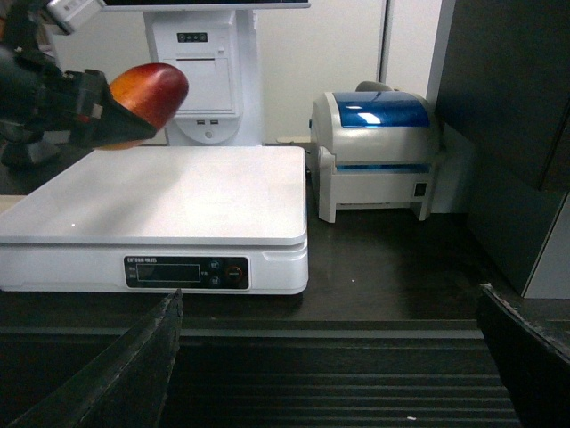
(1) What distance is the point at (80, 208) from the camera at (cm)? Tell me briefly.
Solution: About 42.9 centimetres.
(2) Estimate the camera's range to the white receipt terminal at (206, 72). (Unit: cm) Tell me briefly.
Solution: Close to 59.1 centimetres.
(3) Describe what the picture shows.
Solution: A dark gripper holds a red fruit above a white weighing scale, with a blue-and-white machine behind it on a dark counter.
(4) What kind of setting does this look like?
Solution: A checkout or weighing counter
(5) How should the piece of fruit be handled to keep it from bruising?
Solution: Grip it gently and lower it softly
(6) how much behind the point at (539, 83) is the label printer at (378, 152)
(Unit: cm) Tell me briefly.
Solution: My estimate is 21.6 centimetres.
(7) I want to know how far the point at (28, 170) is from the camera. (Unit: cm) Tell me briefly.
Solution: 75.3 centimetres, roughly.
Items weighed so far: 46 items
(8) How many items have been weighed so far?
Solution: So far, 46 items have been weighed.
